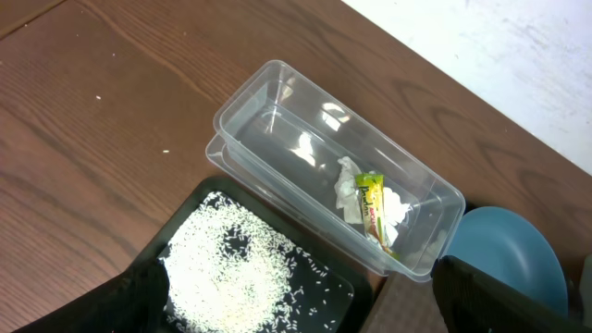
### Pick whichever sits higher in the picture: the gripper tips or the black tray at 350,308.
The gripper tips are higher in the picture.

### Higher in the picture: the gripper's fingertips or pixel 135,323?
The gripper's fingertips are higher in the picture.

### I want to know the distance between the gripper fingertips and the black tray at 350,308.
I estimate 0.361 metres.

